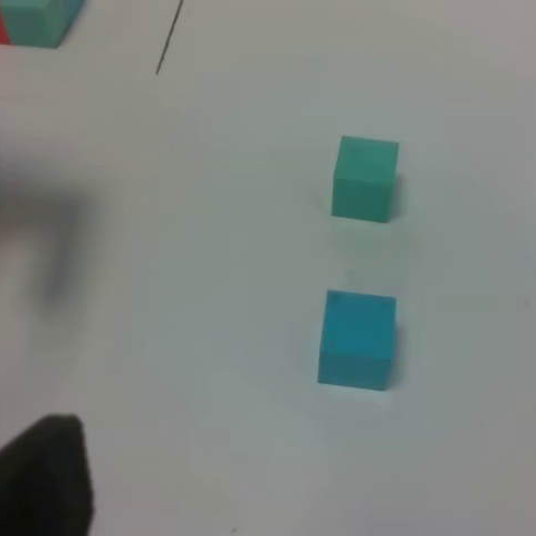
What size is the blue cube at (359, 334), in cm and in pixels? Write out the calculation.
Physical size ≈ 5.5 cm
Opposite edges: (353, 387), (364, 295)
Size in the image = √((364 - 353)² + (387 - 295)²) = 93 px
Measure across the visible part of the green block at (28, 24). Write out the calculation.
Physical size ≈ 5.3 cm
Opposite edges: (5, 24), (68, 24)
Size in the image = 68 - 5 = 63 px
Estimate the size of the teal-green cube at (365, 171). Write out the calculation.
Physical size ≈ 5.6 cm
Opposite edges: (360, 218), (369, 140)
Size in the image = √((369 - 360)² + (218 - 140)²) = 79 px
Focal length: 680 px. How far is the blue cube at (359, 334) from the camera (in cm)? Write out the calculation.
Depth = focal length × physical size / size in the image = 680 × 5.5 / 93 = 40.2 cm
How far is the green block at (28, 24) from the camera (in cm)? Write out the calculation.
Depth = focal length × physical size / size in the image = 680 × 5.3 / 63 = 57.2 cm
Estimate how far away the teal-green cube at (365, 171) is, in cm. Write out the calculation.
Depth = focal length × physical size / size in the image = 680 × 5.6 / 79 = 48.2 cm
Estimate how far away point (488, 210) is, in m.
0.503
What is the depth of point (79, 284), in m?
0.449
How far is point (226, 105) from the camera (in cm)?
56.7
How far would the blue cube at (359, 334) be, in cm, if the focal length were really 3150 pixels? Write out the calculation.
Depth = focal length × physical size / size in the image = 3150 × 5.5 / 93 = 186.3 cm
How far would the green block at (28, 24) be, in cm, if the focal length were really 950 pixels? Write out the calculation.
Depth = focal length × physical size / size in the image = 950 × 5.3 / 63 = 79.9 cm
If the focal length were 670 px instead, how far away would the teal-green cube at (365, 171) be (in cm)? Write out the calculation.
Depth = focal length × physical size / size in the image = 670 × 5.6 / 79 = 47.5 cm
